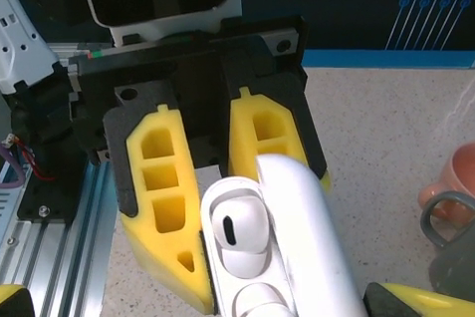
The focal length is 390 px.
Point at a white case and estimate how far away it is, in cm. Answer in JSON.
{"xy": [308, 274], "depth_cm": 8.9}
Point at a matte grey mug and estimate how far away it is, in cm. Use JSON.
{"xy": [470, 267], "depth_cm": 37.0}
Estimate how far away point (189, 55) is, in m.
0.143
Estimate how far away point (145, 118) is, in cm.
12.9
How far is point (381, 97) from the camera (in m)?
0.655
